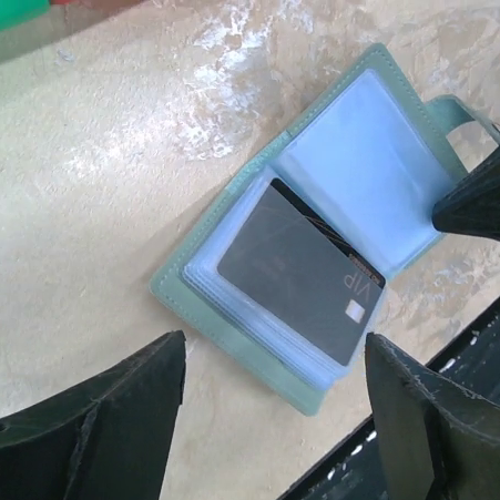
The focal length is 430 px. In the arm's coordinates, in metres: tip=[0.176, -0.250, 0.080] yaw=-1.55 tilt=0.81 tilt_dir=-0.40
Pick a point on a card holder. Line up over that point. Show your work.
Card holder: pixel (343, 174)
Where the gripper would land: (235, 312)
Error right in the image: about 0.056 m
Error up in the image: about 0.063 m
Image right, in the arm's axes = (cos(yaw), sin(yaw)) = (cos(-1.55), sin(-1.55)) = (0.021, -1.000)
Image up, in the arm's axes = (-sin(yaw), cos(yaw)) = (1.000, 0.021)
Move = error right * image right + error up * image up = 0.056 * (0.021, -1.000) + 0.063 * (1.000, 0.021) = (0.064, -0.055) m
Target = tip + move = (0.176, -0.250) + (0.064, -0.055) = (0.240, -0.305) m
Length of the move = sqrt(0.064^2 + (-0.055)^2) = 0.084 m
Lined up before the move (within 0.02 m)? 0.084 >= 0.02, so no
